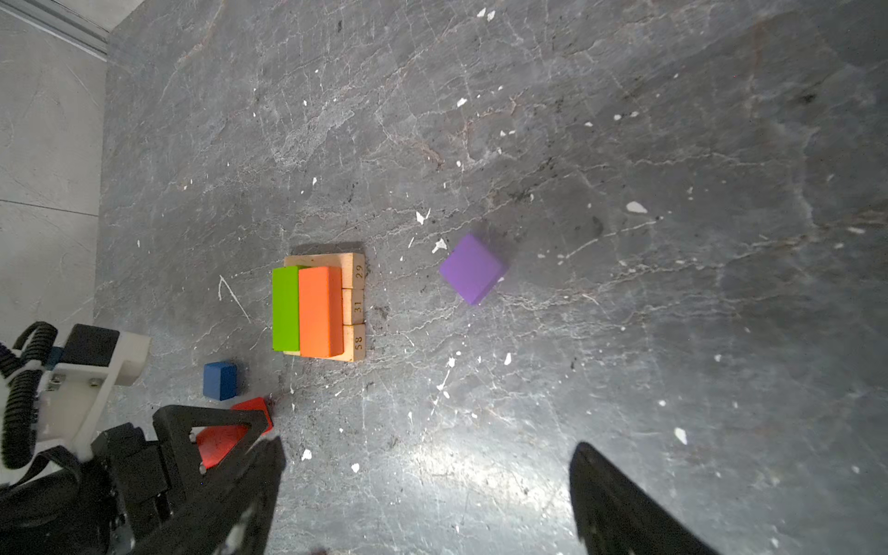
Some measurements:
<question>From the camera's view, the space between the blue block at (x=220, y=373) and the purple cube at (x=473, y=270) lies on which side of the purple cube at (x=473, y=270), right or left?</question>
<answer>Left</answer>
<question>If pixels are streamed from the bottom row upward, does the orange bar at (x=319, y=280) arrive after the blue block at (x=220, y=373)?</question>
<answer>Yes</answer>
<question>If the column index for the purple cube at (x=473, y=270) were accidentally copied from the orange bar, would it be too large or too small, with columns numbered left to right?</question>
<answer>Too small</answer>
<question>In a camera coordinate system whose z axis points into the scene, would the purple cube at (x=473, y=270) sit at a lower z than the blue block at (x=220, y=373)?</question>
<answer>Yes</answer>
